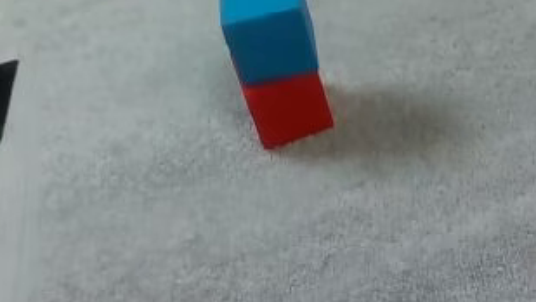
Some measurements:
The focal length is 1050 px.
open gripper how much for the red cube at pixel (288,108)?
Approximately 3.7 cm.
For this image, determine the depth of the blue cube at pixel (264,13).
Approximately 49.6 cm.
How far away from the viewer does the red cube at pixel (288,108) sit?
Approximately 53.0 cm.
What's the spatial distance between the blue cube at pixel (264,13) and the red cube at pixel (288,108)?
Approximately 5.7 cm.
